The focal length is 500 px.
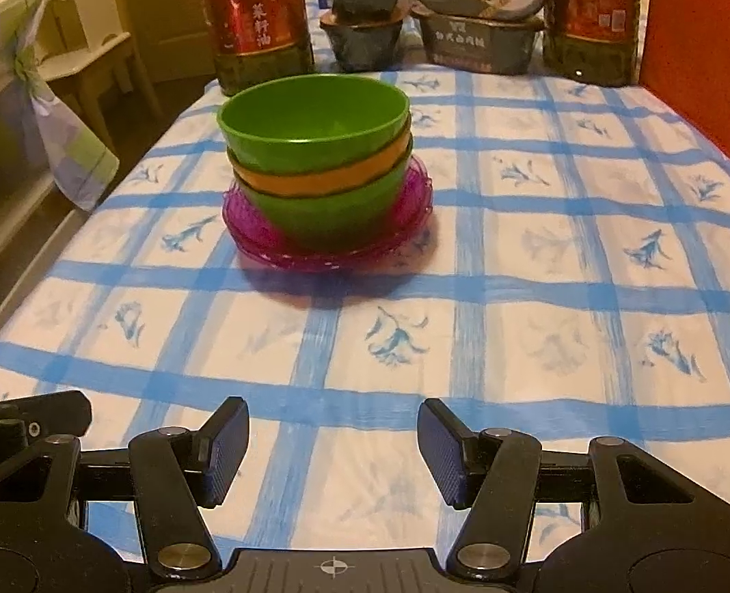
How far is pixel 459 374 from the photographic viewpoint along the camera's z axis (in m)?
0.35

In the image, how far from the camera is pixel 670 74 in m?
0.59

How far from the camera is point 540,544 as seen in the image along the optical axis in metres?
0.24

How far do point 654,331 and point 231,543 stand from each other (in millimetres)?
336

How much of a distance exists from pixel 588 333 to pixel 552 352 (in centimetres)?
3.6

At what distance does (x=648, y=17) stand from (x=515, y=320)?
0.57 meters

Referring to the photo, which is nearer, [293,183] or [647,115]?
[293,183]

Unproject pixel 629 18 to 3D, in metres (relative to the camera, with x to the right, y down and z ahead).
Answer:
(0.394, -0.401, 0.595)

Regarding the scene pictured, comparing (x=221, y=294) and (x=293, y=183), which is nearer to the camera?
(x=293, y=183)

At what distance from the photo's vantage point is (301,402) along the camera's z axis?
345 millimetres

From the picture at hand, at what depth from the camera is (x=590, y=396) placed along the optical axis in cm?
32.2

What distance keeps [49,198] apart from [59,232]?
0.12 metres

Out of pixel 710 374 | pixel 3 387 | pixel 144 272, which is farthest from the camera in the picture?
pixel 144 272

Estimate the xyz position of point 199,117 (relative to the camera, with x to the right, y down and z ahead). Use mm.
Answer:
(-240, -264, 692)

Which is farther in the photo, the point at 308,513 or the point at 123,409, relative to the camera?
the point at 123,409

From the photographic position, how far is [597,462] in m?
0.08

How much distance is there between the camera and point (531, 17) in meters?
0.63

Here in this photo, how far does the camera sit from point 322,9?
1.06 metres

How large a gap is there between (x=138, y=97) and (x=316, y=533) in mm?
2246

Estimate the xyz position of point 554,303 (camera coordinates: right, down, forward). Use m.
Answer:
(0.149, 0.006, 0.384)

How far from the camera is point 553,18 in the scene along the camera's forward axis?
0.66m

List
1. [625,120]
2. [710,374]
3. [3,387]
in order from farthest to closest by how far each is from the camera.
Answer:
[625,120] → [3,387] → [710,374]

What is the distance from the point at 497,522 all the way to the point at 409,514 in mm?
236
